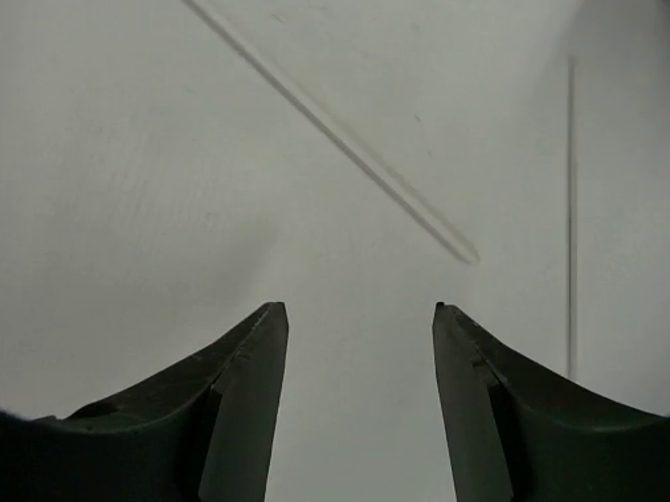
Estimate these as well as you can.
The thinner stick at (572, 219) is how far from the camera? about 26.6 cm
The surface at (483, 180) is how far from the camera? about 23.9 cm
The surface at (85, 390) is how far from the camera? about 24.0 cm
